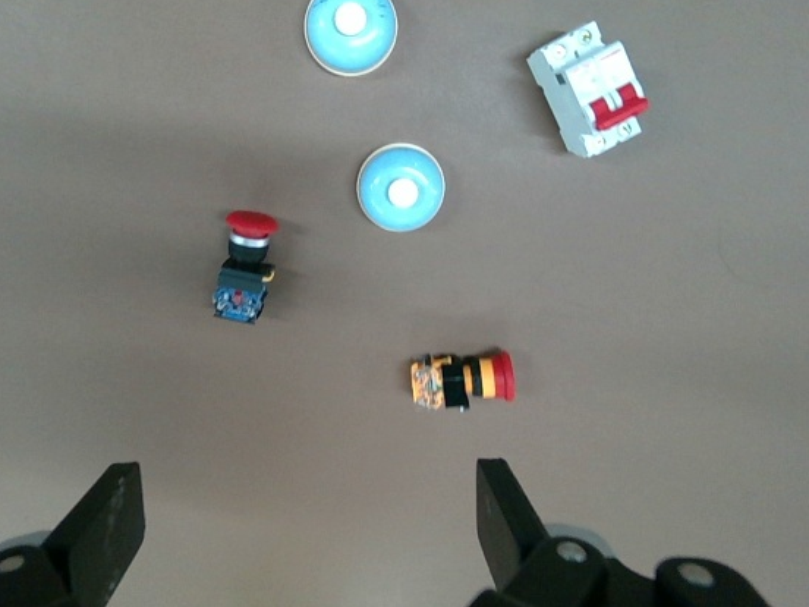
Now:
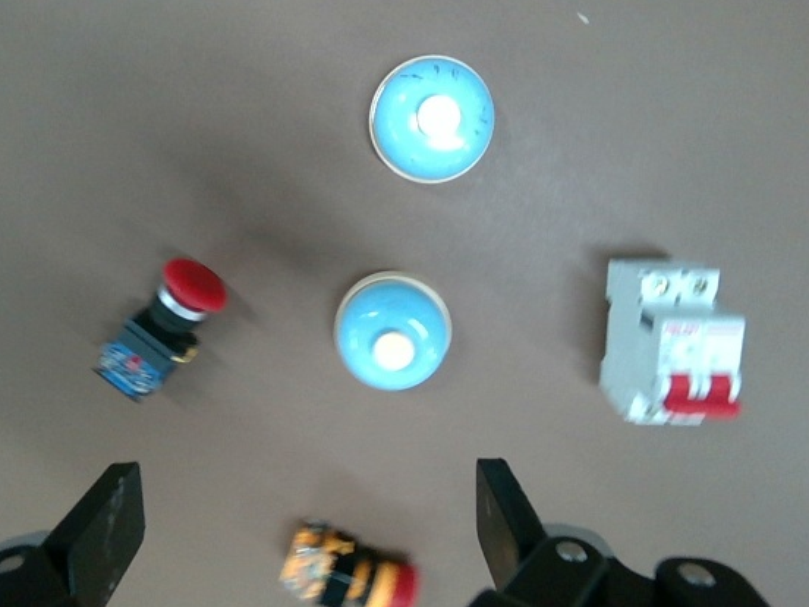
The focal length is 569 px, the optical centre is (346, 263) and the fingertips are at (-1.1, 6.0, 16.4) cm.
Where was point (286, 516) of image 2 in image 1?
[397, 364]
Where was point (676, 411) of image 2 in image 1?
[610, 126]
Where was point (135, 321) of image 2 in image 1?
[224, 267]
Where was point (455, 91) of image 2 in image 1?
out of view
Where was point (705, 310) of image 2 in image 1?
[596, 50]
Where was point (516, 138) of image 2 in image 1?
[416, 8]
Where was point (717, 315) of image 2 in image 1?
[602, 49]
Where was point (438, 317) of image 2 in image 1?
[426, 159]
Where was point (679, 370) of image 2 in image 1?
[594, 97]
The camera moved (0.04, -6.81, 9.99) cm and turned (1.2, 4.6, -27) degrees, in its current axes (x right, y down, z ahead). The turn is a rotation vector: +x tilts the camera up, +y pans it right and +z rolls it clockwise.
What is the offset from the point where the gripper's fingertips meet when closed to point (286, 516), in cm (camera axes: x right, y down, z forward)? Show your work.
Match in image 1: (397, 364)
Lens distortion: small
Corrected for the turn = (397, 364) rotated by (-1.2, -4.6, 27) degrees = (299, 377)
Disparity in y = 377 - 516 = -139 px
Pixels from centre = 377 - 263 = 114 px
Depth = (focal length × move down - pixels from centre × move ahead) / disparity = (569 × (-6.81) - 114 × 9.99) / (-139) = (-3874.89 - 1138.86) / (-139) = -5013.75 / (-139) = 36.1 cm
Right of the camera ≈ -3.8 cm
Down from the camera ≈ 16.2 cm
Offset = (right, down, depth) - fingertips = (-3.8, 16.2, 36.1) - (-1.1, 6.0, 16.4) = (-2.7, 10.2, 19.7) cm
Would the fingertips close on that exact spot? no
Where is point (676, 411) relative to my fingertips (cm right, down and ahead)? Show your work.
Match in image 1: (610, 126)
Lens distortion: small
Corrected for the turn = (610, 126) rotated by (-1.2, -4.6, 27) degrees = (586, 262)
Disparity in y = 262 - 411 = -149 px
Pixels from centre = 262 - 263 = -1 px
Depth = (focal length × move down - pixels from centre × move ahead) / disparity = (569 × (-6.81) - (-1) × 9.99) / (-149) = (-3874.89 - (-9.99)) / (-149) = -3864.9 / (-149) = 25.9 cm
Right of the camera ≈ 15.2 cm
Down from the camera ≈ 6.8 cm
Offset = (right, down, depth) - fingertips = (15.2, 6.8, 25.9) - (-1.1, 6.0, 16.4) = (16.3, 0.8, 9.5) cm
Would the fingertips close on that exact spot? no
